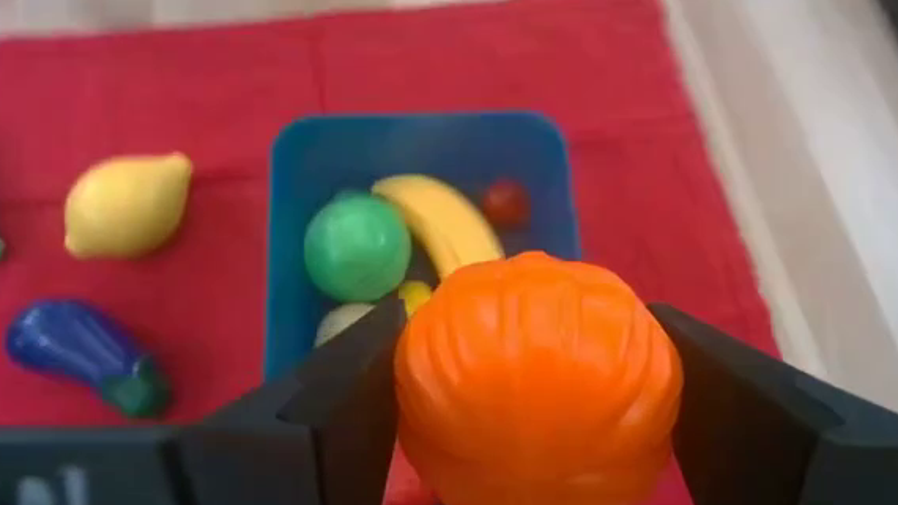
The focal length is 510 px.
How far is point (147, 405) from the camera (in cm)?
22.0
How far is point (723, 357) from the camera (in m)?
0.08
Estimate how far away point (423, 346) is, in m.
0.09
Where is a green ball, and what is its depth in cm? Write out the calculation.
Pixel: (356, 232)
Edges: (357, 194), (357, 301)
Apparent size = 301 − 194 = 107 px
Real size ≈ 4.9 cm
Depth = focal length × real size / apparent size = 510 × 4.9 / 107 = 23.4 cm
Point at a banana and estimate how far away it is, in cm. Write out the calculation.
Pixel: (446, 224)
Edges: (418, 236), (466, 198)
Apparent size = √((466 − 418)² + (236 − 198)²) = 61 px
Real size ≈ 2.9 cm
Depth = focal length × real size / apparent size = 510 × 2.9 / 61 = 24.2 cm
